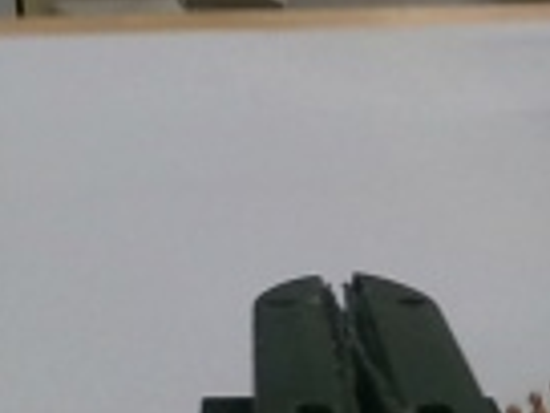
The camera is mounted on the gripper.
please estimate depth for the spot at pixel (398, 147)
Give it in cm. about 36.5 cm
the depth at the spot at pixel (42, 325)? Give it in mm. about 249 mm
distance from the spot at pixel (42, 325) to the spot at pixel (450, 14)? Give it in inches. about 15.5 in
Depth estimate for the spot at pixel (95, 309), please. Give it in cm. about 25.7 cm
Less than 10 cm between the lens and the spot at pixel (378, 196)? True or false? false
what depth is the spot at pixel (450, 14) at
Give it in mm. about 566 mm
